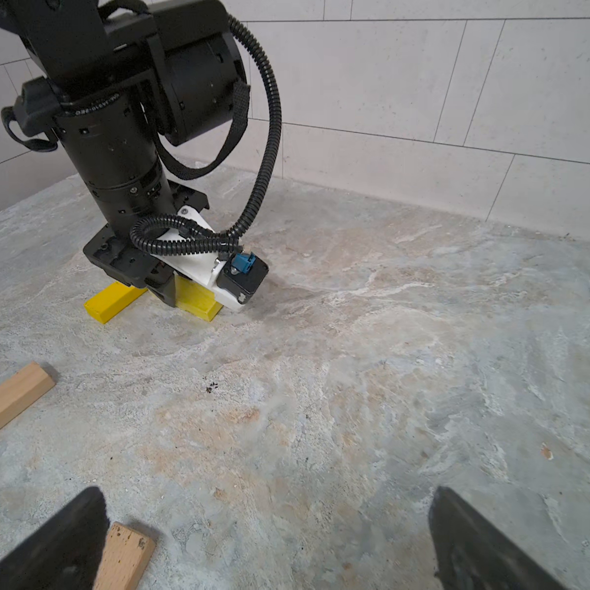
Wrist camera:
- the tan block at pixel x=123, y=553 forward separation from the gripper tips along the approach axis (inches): 2.3
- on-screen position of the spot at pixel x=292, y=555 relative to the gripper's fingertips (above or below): below
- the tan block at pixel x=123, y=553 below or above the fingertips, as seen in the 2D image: below
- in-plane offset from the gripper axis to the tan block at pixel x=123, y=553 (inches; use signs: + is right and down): -3.4, 5.1
